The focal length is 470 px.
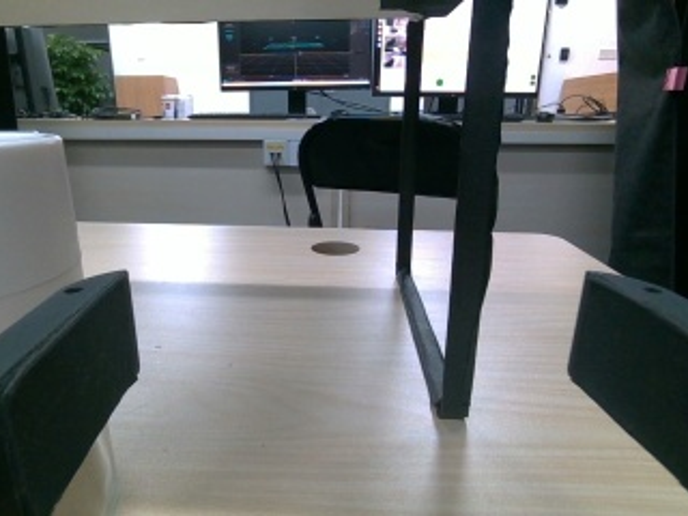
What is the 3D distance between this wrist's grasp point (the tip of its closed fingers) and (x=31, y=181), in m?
0.082

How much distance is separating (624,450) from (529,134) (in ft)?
4.723

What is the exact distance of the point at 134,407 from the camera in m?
0.226

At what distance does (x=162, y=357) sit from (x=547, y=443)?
210 millimetres

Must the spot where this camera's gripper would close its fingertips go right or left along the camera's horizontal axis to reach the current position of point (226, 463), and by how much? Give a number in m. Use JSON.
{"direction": "left", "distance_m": 0.050}

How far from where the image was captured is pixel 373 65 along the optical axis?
178.3 cm

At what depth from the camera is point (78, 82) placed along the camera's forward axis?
3.787 metres

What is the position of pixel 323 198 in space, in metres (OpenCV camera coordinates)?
(-0.072, -0.200, 1.584)

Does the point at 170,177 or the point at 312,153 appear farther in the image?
the point at 170,177

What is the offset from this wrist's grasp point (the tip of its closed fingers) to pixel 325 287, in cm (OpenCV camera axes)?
(-1.6, 1.6, 28.9)

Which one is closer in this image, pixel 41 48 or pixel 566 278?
pixel 566 278

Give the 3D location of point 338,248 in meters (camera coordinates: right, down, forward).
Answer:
(-0.007, -0.011, 0.517)

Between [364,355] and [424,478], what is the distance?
0.342 feet

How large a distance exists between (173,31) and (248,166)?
306.1cm

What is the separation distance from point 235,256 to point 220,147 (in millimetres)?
1185

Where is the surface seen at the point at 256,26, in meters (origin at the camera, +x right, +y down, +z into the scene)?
(-0.337, -0.892, 1.776)

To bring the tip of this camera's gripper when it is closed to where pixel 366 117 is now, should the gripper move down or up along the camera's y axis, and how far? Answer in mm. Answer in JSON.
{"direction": "up", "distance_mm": 301}

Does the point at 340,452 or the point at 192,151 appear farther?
the point at 192,151

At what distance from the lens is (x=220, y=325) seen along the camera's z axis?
1.046 ft

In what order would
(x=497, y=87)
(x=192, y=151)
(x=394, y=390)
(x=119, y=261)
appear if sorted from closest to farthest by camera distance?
(x=497, y=87)
(x=394, y=390)
(x=119, y=261)
(x=192, y=151)

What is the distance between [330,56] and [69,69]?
10.129 ft

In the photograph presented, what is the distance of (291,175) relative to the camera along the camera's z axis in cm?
157.3

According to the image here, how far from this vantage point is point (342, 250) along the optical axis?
51.1 cm

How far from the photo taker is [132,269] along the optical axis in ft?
1.383

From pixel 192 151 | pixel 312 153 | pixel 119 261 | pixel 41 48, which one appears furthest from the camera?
pixel 41 48

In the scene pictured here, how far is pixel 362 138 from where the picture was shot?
0.988 metres

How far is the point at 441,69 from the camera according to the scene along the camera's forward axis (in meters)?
1.740
